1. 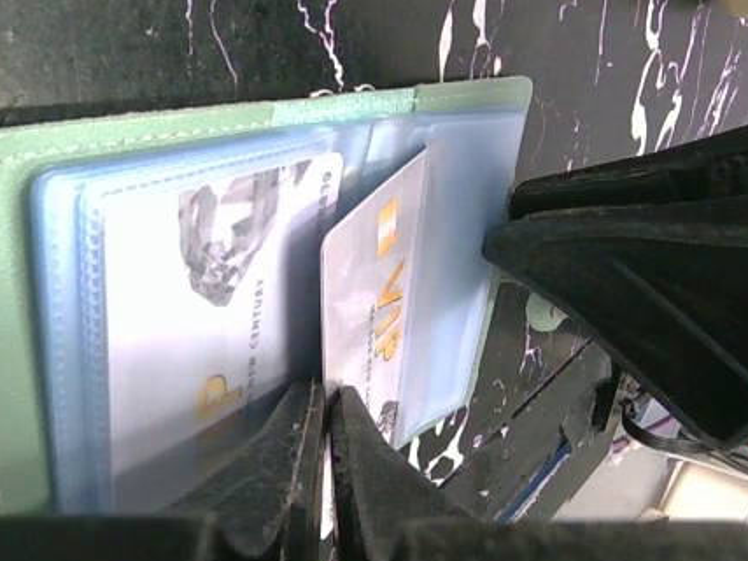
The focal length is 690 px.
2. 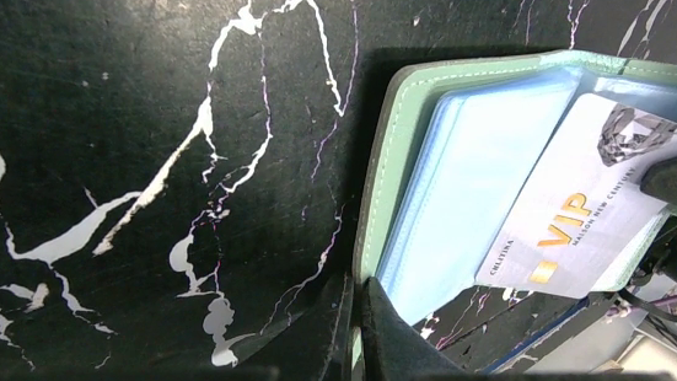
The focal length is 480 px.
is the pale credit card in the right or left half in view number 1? Left.
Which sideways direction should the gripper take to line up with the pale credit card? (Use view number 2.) Right.
